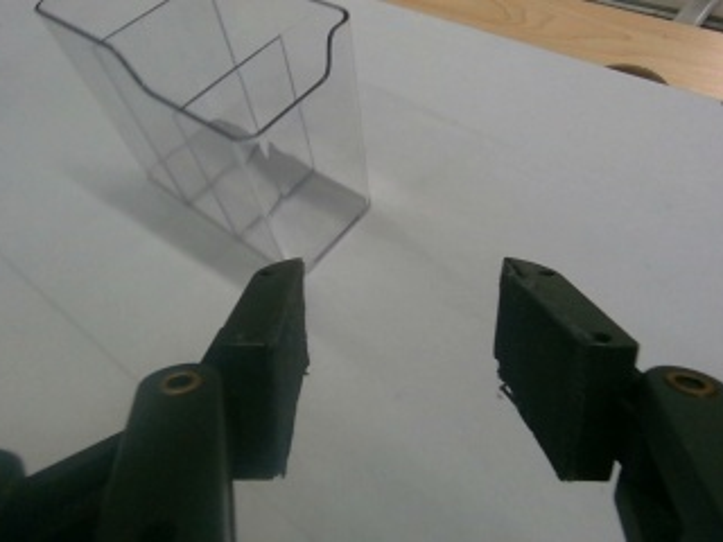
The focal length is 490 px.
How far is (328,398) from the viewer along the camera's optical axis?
199mm

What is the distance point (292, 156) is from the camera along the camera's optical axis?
19.2 cm

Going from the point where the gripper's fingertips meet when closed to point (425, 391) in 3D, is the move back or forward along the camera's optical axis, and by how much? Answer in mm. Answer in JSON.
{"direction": "forward", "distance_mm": 84}

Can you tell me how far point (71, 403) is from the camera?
0.209m

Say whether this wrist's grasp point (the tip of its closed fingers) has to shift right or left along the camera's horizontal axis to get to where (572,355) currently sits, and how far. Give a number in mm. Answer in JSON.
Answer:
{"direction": "right", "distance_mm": 24}

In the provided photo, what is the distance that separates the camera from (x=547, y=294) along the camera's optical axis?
0.086m

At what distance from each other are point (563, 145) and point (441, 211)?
80 mm

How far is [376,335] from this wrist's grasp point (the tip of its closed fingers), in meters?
0.102

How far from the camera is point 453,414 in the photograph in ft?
0.624

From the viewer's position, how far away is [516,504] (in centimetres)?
17.1

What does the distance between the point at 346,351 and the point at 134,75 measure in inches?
5.34

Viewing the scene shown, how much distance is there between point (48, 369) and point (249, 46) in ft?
0.593

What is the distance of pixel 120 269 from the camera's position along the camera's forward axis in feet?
0.809

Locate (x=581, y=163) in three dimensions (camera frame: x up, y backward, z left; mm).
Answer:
(56, -256, -115)

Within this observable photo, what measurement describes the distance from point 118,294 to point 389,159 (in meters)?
0.156

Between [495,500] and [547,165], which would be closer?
[495,500]

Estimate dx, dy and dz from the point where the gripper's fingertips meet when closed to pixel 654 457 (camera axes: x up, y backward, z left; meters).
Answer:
(-0.016, 0.049, -0.030)

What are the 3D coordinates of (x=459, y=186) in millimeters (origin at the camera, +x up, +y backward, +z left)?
(44, -254, -51)

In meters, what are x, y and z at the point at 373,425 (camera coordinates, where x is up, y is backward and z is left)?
(-0.060, -0.191, -0.005)

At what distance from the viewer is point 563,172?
0.253 metres

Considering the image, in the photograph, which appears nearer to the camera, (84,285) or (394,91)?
(84,285)

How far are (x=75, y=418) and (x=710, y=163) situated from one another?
32.2 centimetres

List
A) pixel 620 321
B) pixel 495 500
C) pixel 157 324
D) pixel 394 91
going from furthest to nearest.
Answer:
pixel 394 91 → pixel 157 324 → pixel 620 321 → pixel 495 500

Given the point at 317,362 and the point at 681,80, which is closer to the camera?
the point at 317,362

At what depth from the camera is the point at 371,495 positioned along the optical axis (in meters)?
0.177

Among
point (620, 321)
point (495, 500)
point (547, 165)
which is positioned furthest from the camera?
point (547, 165)

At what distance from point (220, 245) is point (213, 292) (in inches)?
1.11
